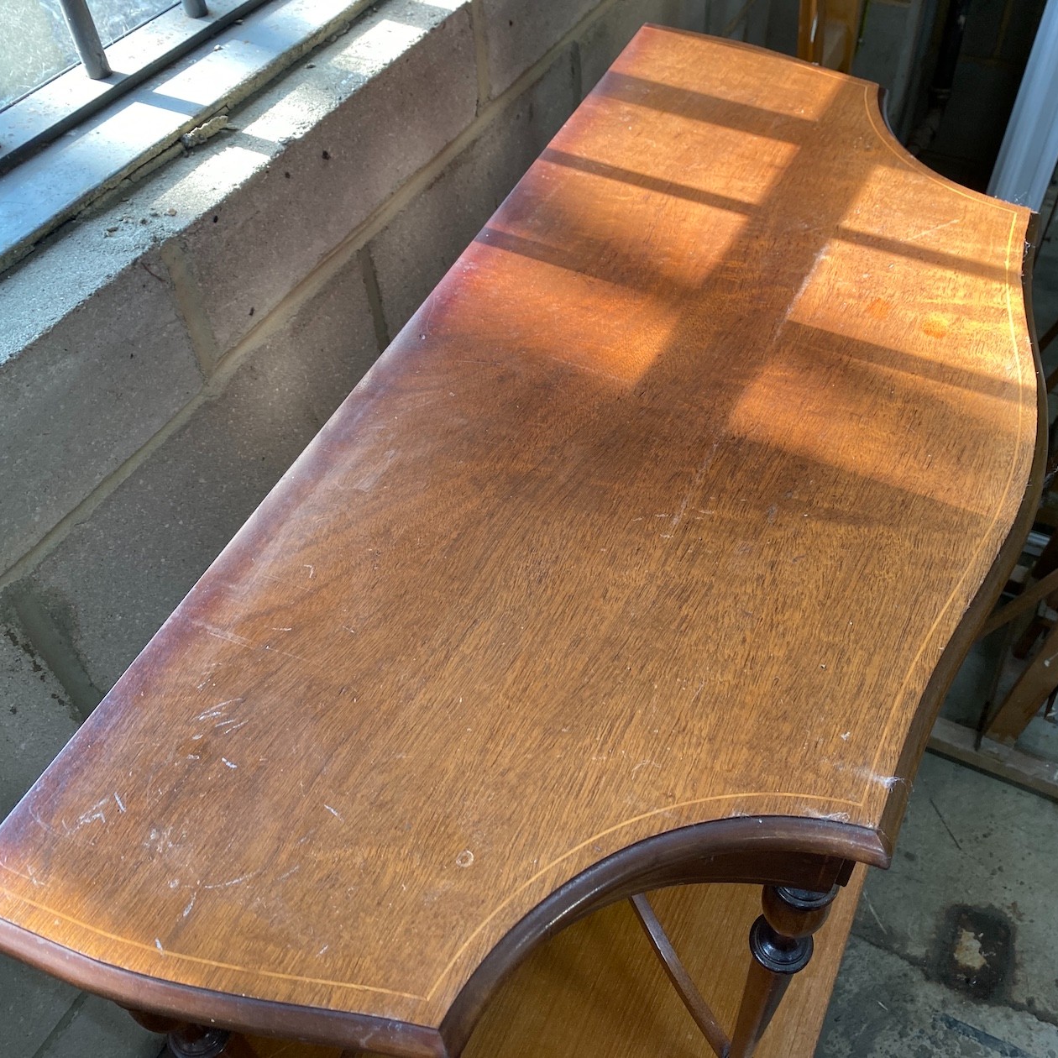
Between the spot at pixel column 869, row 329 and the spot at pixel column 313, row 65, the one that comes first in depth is the spot at pixel column 869, row 329.
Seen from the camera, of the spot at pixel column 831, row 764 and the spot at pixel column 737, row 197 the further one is the spot at pixel column 737, row 197.
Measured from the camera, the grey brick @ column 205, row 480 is 0.909m away.
